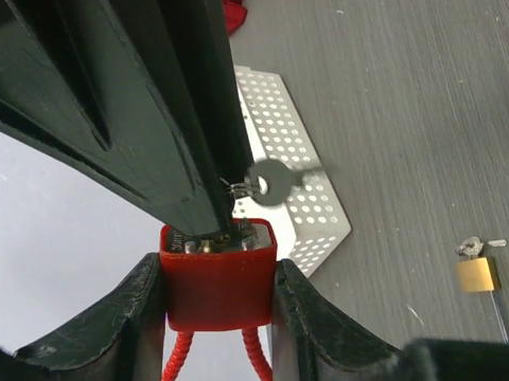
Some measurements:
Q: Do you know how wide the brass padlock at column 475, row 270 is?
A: 28 millimeters
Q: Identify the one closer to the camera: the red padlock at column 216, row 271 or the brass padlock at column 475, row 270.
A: the red padlock
